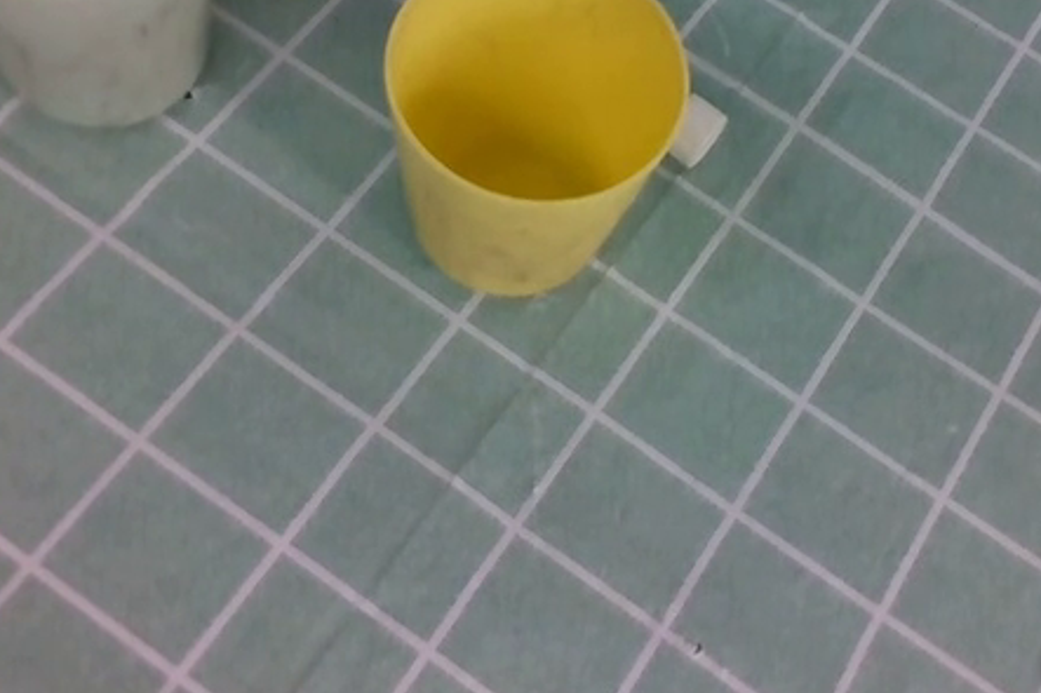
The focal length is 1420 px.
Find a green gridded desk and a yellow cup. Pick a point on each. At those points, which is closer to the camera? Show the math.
Green gridded desk: at (981, 102), depth ≈ 49.4 cm
Yellow cup: at (529, 113), depth ≈ 43.6 cm
Comparison: 43.6 < 49.4
Closer: yellow cup
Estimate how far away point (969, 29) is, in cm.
50.9
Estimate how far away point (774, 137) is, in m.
0.47
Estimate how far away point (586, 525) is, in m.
0.40
